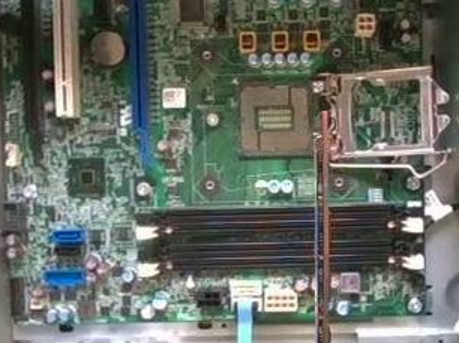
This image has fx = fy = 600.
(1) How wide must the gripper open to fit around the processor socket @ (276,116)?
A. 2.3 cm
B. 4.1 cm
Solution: B.
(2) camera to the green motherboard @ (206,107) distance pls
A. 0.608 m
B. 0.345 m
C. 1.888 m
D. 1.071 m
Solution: B.
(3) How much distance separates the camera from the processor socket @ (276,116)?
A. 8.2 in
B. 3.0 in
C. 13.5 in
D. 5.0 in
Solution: C.
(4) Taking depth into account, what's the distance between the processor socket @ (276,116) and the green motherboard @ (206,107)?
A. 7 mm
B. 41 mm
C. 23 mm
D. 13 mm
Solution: B.
